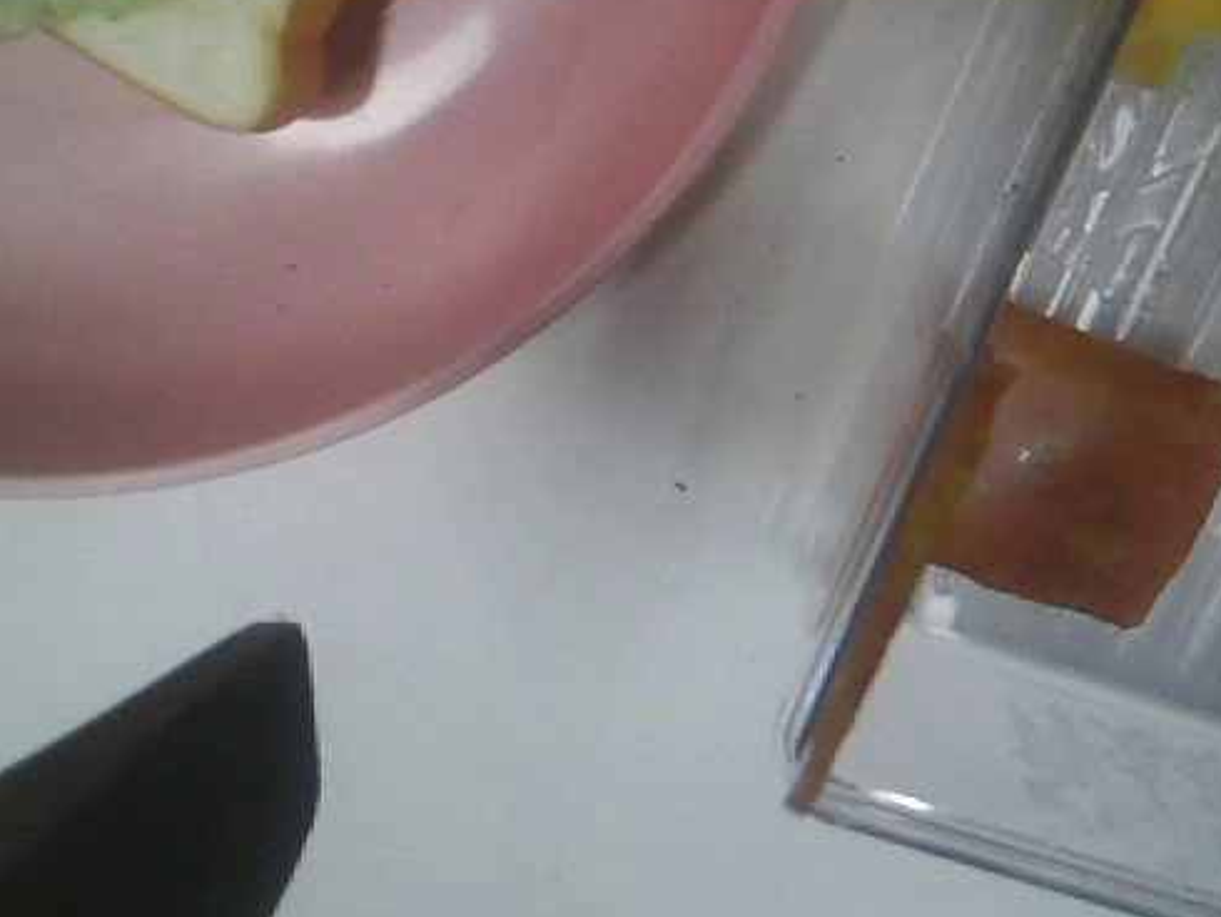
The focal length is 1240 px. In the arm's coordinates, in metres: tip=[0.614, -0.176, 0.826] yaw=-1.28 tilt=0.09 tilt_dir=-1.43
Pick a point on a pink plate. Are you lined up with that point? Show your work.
Pink plate: at (223, 300)
Going straight down, the gripper lands at: (739, 410)
Gap right in the image ≈ -0.072 m
Gap up in the image ≈ 0.020 m
Image right, in the arm's axes = (cos(yaw), sin(yaw)) = (cos(-1.28), sin(-1.28)) = (0.287, -0.958)
Image up, in the arm's axes = (-sin(yaw), cos(yaw)) = (0.958, 0.287)
Move = gap right · image right + gap up · image up = -0.072 · (0.287, -0.958) + 0.020 · (0.958, 0.287) = (-0.002, 0.075) m
Goal = tip + move = (0.614, -0.176) + (-0.002, 0.075) = (0.612, -0.101) m
Length of the move = √((-0.002)² + 0.075²) = 0.075 m
Lined up (within 0.02 m)? 0.075 ≥ 0.02, so no
